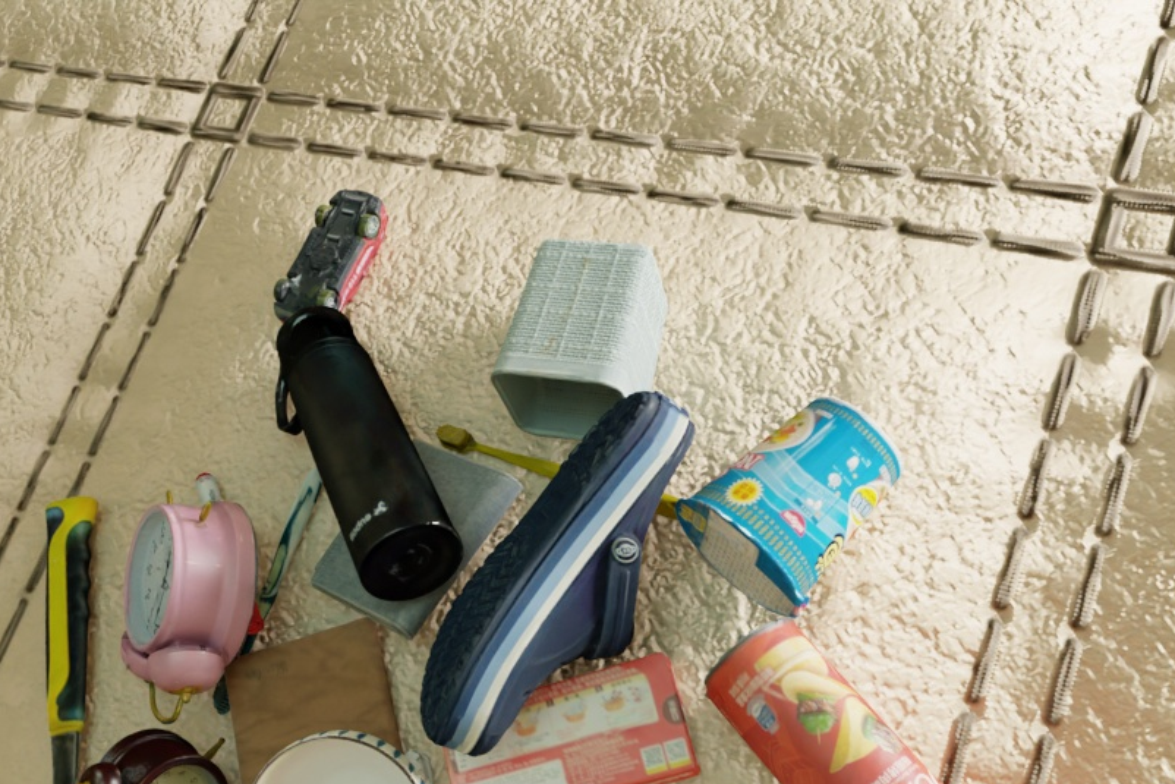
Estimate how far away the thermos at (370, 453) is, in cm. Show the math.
Edge pixels: (287, 319), (428, 592)
Real size parallel to the image plane ≈ 21.0 cm
Apparent size = √((428 − 287)² + (592 − 319)²) = 307 px
Focal length ≈ 1340 px
Distance = focal length × real size / apparent size = 1340 × 21.0 / 307 = 91.7 cm
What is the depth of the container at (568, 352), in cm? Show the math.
Edge pixels: (576, 240), (576, 440)
Real size parallel to the image plane ≈ 13.3 cm
Apparent size = 440 − 240 = 200 px
Distance = focal length × real size / apparent size = 1340 × 13.3 / 200 = 89.1 cm
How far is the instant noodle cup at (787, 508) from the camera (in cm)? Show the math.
Edge pixels: (864, 417), (722, 577)
Real size parallel to the image plane ≈ 12.9 cm
Apparent size = √((864 − 722)² + (577 − 417)²) = 214 px
Distance = focal length × real size / apparent size = 1340 × 12.9 / 214 = 80.8 cm
